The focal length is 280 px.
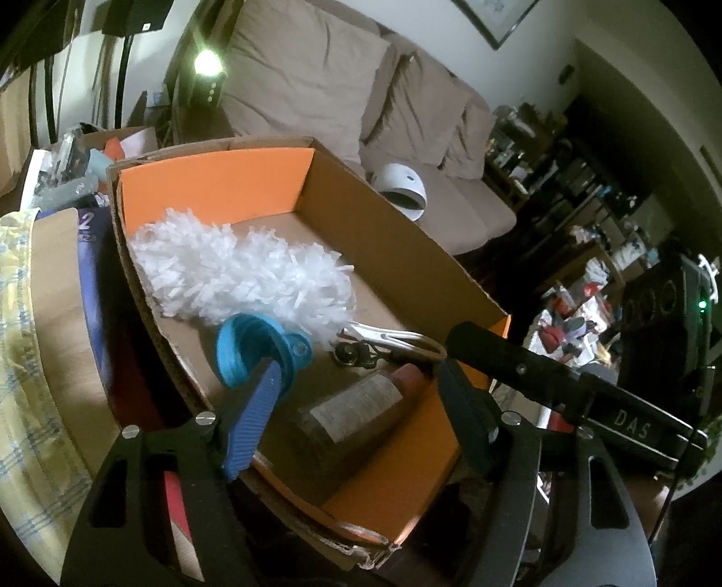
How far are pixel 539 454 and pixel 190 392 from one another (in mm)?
139

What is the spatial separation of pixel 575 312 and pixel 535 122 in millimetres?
2083

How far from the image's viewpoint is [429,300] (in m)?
0.30

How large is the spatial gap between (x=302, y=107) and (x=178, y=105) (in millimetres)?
372

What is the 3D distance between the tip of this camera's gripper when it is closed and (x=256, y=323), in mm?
83

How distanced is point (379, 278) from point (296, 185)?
0.16m

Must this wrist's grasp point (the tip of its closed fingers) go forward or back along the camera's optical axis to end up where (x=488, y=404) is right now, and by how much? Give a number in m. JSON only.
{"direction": "back", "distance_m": 0.049}

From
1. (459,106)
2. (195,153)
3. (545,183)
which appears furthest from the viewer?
(545,183)

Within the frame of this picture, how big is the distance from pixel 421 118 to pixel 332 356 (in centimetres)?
116.0

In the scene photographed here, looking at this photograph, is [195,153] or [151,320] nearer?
[151,320]

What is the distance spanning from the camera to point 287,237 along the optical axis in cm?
32.3

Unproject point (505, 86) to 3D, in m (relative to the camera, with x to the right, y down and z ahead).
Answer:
(1.195, -1.662, 1.581)

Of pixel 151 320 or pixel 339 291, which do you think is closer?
pixel 151 320

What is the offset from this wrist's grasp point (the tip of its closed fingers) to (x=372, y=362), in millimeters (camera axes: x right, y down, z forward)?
(13, 32, 121)

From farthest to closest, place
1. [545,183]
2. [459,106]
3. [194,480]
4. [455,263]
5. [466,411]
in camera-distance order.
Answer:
1. [545,183]
2. [459,106]
3. [455,263]
4. [466,411]
5. [194,480]

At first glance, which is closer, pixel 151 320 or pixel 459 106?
pixel 151 320

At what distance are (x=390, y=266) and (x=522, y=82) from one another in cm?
261.8

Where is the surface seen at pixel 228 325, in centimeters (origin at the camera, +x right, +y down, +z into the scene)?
(-9.2, 2.4, 18.0)

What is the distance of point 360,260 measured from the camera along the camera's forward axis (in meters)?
0.34

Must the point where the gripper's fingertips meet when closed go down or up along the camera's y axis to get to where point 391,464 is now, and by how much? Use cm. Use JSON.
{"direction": "down", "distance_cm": 8.0}

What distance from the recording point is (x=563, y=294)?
3.953ft

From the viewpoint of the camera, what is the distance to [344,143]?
827 millimetres

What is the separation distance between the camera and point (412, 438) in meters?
0.18

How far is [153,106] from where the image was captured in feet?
1.50

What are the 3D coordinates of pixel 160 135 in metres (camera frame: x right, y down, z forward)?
(-0.467, -0.365, 0.455)

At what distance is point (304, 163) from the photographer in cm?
31.7

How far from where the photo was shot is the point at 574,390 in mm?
77
